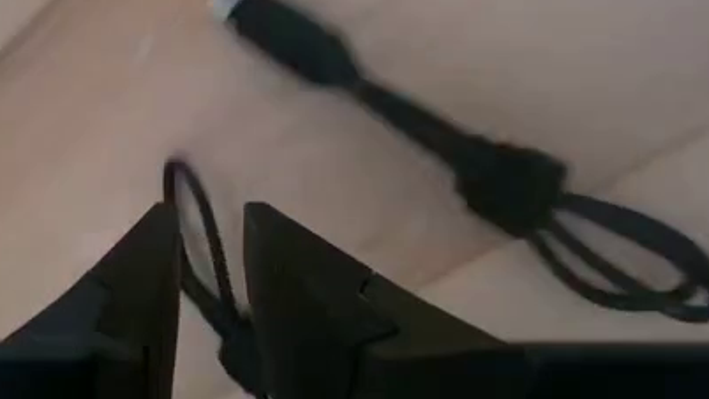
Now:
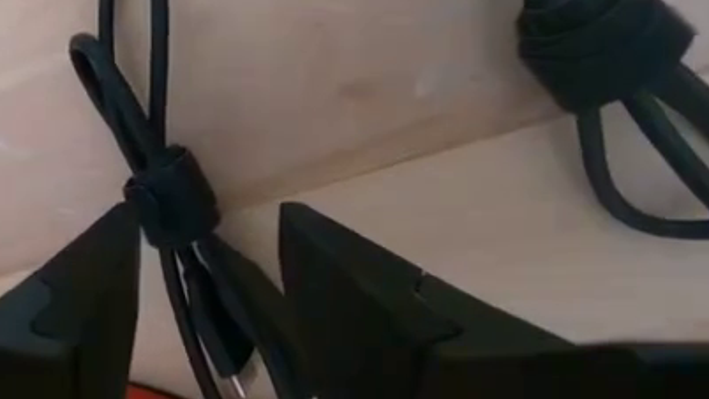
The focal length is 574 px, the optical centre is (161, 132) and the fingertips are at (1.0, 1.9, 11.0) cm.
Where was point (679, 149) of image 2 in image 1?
[580, 248]
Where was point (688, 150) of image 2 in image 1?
[585, 248]
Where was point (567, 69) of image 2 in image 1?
[494, 207]
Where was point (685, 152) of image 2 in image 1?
[584, 250]
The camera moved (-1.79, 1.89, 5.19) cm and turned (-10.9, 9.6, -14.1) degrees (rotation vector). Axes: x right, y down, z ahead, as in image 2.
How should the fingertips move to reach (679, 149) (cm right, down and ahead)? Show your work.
Match in image 1: (580, 248)
Lens distortion: small
With the camera's turn undone = (580, 248) rotated by (10.9, -9.6, 14.1) degrees = (416, 208)
Shift in x = 416 − 679 = -263 px
Pixels from centre = 416 − 161 = 255 px
Depth = (focal length × move right − pixels from centre × move ahead) / shift = (574 × (-1.79) − 255 × 5.19) / (-263) = (-1027.46 − 1323.45) / (-263) = -2350.91 / (-263) = 8.9 cm
Right of the camera = (x − centre x) × depth / focal length = (679 − 161) × 8.9 / 574 = 8.0 cm
Down from the camera = (y − centre y) × depth / focal length = (149 − 132) × 8.9 / 574 = 0.3 cm
Offset = (right, down, depth) − fingertips = (8.0, 0.3, 8.9) − (1.0, 1.9, 11.0) = (7.0, -1.6, -2.1) cm
If I closed now, would that point be between the fingertips? no
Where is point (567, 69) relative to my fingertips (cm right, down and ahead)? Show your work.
Match in image 1: (494, 207)
Lens distortion: small
With the camera's turn undone = (494, 207) rotated by (10.9, -9.6, 14.1) degrees = (360, 157)
Shift in x = 360 − 567 = -207 px
Pixels from centre = 360 − 161 = 199 px
Depth = (focal length × move right − pixels from centre × move ahead) / shift = (574 × (-1.79) − 199 × 5.19) / (-207) = (-1027.46 − 1032.81) / (-207) = -2060.27 / (-207) = 10.0 cm
Right of the camera = (x − centre x) × depth / focal length = (567 − 161) × 10.0 / 574 = 7.1 cm
Down from the camera = (y − centre y) × depth / focal length = (69 − 132) × 10.0 / 574 = -1.1 cm
Offset = (right, down, depth) − fingertips = (7.1, -1.1, 10.0) − (1.0, 1.9, 11.0) = (6.1, -3.0, -1.0) cm
If I closed now, would that point be between the fingertips? no
